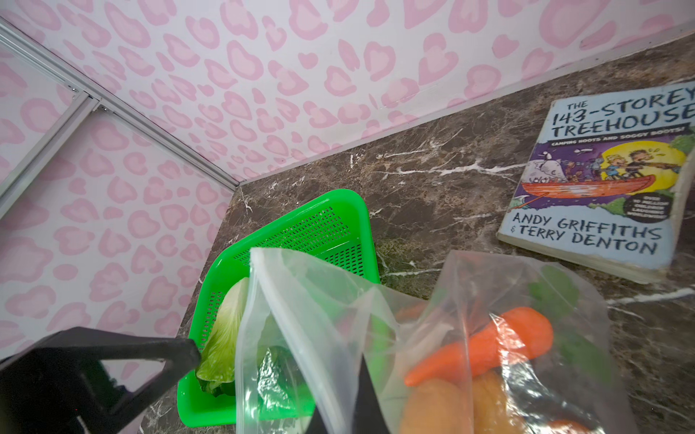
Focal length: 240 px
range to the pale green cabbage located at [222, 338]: 37.8 centimetres
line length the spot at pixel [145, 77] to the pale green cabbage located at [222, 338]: 57.7 centimetres
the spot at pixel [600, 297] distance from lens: 23.9 centimetres
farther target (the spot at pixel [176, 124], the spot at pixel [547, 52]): the spot at pixel [176, 124]
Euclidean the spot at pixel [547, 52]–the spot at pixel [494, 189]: 22.6 centimetres
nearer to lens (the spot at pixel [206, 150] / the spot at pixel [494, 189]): the spot at pixel [494, 189]
